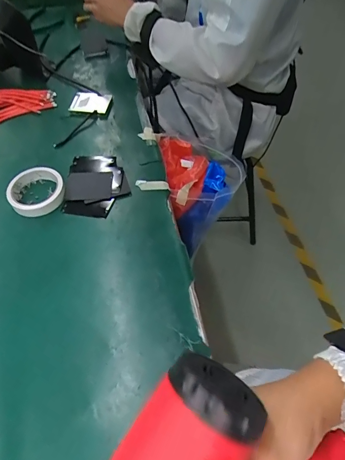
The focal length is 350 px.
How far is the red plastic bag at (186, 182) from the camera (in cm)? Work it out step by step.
Edge pixels: (161, 136), (178, 218)
Actual span: about 16.0 cm
Span in the image = sqrt((178 - 161)^2 + (218 - 136)^2) = 84 px
Distance from the camera = focal length * actual span / span in the image = 350 * 16.0 / 84 = 66.7 cm
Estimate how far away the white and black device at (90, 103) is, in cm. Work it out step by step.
Edge pixels: (71, 102), (110, 105)
Actual span: about 7.9 cm
Span in the image = sqrt((110 - 71)^2 + (105 - 102)^2) = 39 px
Distance from the camera = focal length * actual span / span in the image = 350 * 7.9 / 39 = 70.9 cm
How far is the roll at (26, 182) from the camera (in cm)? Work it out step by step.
Edge pixels: (5, 192), (64, 192)
Actual span: about 9.8 cm
Span in the image = 64 - 5 = 59 px
Distance from the camera = focal length * actual span / span in the image = 350 * 9.8 / 59 = 58.1 cm
